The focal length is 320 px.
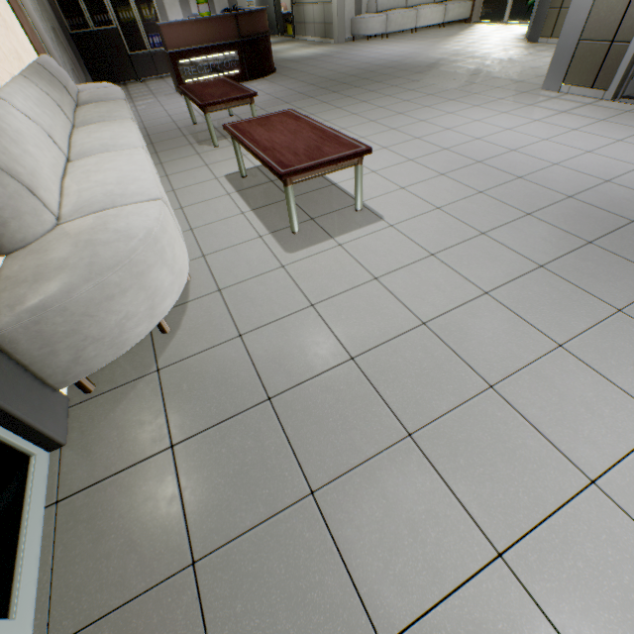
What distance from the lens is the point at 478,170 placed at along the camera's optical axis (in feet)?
10.6

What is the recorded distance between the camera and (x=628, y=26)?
13.0 ft

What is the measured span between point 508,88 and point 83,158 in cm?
622

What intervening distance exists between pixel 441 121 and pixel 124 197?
426 cm

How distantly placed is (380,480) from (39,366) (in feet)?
5.35

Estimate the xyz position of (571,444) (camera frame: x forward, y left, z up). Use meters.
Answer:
(1.36, -1.09, -0.55)

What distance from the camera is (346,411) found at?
1556mm

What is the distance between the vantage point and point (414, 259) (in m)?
2.34

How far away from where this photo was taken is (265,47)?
7.48 metres

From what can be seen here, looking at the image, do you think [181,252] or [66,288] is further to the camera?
[181,252]

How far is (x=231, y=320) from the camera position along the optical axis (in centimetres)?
206

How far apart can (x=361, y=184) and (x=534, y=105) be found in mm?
3781

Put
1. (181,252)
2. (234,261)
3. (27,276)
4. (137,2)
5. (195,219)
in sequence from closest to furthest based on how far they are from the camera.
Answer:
(27,276) < (181,252) < (234,261) < (195,219) < (137,2)

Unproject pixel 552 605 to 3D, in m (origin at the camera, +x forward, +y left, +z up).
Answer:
(1.03, -0.76, -0.94)

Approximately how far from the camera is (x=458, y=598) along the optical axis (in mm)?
1060

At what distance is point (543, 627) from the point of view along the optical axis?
3.27ft

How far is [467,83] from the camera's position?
5.68 m

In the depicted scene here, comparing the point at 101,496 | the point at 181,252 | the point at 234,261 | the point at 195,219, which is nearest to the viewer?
the point at 101,496

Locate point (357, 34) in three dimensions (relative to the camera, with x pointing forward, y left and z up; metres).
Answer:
(10.64, -1.35, 9.49)

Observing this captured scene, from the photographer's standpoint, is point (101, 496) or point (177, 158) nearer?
point (101, 496)

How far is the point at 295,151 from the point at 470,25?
13.6 m

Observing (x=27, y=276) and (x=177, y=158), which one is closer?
(x=27, y=276)

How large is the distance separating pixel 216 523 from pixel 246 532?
13 cm
